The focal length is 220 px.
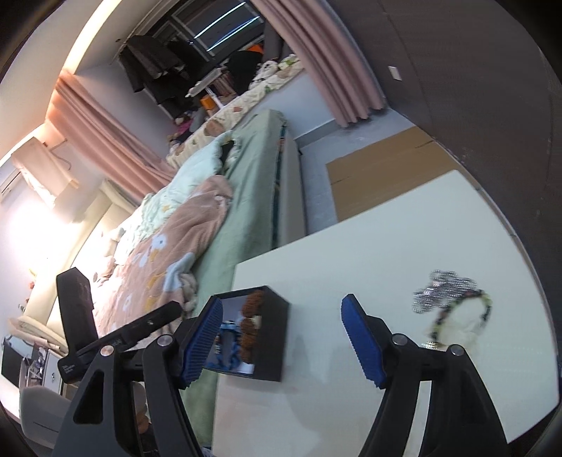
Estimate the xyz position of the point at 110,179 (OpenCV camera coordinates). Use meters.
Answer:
(-2.012, -0.726, 1.888)

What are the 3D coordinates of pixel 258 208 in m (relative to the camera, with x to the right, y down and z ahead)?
(-0.067, -0.095, 0.636)

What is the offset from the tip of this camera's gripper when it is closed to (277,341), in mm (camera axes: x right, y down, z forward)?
(-6, 90, 124)

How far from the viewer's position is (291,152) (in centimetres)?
127.7

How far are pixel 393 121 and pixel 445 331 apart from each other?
1.551m

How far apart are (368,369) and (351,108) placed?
1.665m

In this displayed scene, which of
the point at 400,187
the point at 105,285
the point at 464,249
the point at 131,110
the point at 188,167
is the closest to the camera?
the point at 464,249

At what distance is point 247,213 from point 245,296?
336 mm

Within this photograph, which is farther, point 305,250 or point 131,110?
point 131,110

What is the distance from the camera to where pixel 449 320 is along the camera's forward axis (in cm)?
16.3

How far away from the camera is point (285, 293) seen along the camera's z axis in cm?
32.4

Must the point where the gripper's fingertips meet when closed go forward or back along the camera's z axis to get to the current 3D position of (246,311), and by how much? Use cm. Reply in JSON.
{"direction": "forward", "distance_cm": 11.0}

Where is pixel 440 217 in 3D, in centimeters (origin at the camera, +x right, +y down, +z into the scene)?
(21.4, -3.1, 23.2)

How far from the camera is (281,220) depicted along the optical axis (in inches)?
30.21

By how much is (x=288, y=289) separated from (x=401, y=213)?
205 millimetres

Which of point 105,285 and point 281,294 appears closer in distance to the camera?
point 281,294

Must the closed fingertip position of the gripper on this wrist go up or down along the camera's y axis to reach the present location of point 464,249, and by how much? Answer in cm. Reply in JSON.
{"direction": "up", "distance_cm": 2.7}

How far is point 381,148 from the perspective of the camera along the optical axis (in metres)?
1.109

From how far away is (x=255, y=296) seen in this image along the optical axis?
0.258 m

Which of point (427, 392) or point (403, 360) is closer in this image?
point (403, 360)

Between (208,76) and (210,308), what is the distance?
195.4 centimetres

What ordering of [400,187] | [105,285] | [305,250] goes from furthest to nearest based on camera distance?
[105,285], [400,187], [305,250]

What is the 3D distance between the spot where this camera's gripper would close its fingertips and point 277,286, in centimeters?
21.6

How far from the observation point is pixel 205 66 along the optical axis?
185.5 centimetres

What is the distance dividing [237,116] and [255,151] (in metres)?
0.925

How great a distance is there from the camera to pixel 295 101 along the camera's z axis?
4.681ft

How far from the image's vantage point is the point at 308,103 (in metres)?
1.436
